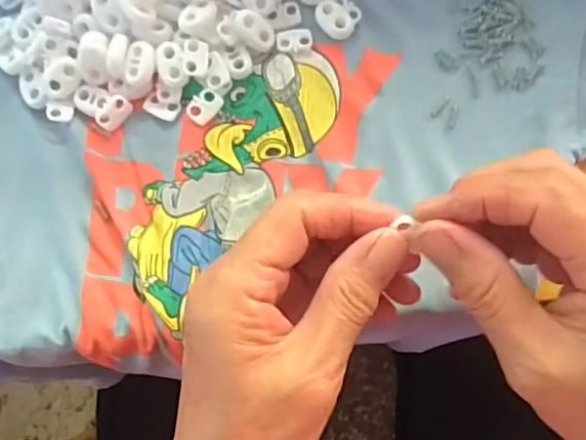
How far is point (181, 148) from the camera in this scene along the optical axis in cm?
30.8

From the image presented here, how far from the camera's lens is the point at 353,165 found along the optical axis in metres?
0.296

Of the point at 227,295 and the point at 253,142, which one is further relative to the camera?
the point at 253,142

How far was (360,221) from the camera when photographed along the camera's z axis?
21.6 centimetres

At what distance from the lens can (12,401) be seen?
2.681 feet

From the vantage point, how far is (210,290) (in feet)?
0.678

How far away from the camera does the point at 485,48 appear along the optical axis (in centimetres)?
29.8

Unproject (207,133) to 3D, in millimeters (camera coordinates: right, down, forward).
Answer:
(-42, -43, 310)

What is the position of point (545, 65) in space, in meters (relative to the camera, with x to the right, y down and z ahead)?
(0.127, -0.078, 0.291)

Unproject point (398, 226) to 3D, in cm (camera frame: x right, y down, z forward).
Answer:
(3.9, 0.2, 21.6)

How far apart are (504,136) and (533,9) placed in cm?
6.8

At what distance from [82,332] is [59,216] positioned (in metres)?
0.060

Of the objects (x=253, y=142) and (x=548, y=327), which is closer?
(x=548, y=327)

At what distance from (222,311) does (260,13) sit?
175 mm

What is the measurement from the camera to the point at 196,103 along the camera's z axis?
30.8cm

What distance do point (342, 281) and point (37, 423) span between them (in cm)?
73.6

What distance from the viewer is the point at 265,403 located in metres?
0.198

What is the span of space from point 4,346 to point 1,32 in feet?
0.526

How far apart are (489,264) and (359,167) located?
0.110 m

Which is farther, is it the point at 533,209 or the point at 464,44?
the point at 464,44

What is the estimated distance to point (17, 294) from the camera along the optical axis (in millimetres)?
303
